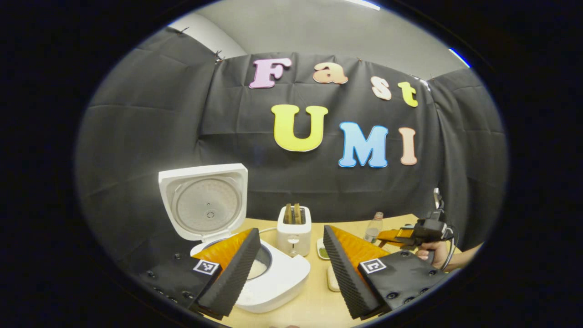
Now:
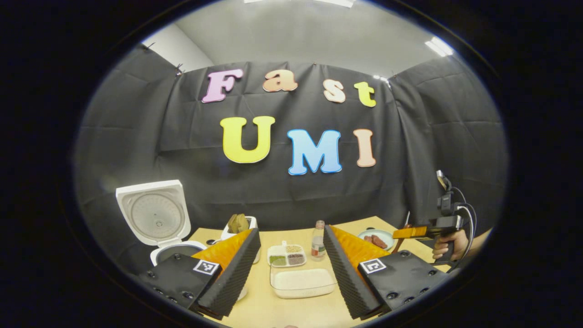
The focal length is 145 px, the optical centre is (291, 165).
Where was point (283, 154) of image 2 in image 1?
[333, 145]
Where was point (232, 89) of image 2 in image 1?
[281, 77]
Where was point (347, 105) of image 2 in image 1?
[393, 103]
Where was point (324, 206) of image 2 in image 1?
[368, 200]
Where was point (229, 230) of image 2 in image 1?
[285, 221]
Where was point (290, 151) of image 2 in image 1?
[342, 143]
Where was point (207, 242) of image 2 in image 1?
hidden
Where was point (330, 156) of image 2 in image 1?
[378, 151]
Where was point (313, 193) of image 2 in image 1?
[359, 186]
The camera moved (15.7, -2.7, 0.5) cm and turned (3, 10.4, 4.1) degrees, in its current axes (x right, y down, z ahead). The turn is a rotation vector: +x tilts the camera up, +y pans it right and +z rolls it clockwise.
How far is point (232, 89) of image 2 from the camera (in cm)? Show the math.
Same point in image 1: (281, 77)
Lens distortion: too large to triangulate
Estimated depth ≈ 85.5 cm
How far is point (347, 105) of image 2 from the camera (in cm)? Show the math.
Same point in image 1: (393, 103)
Lens distortion: too large to triangulate
Estimated depth ≈ 95.9 cm
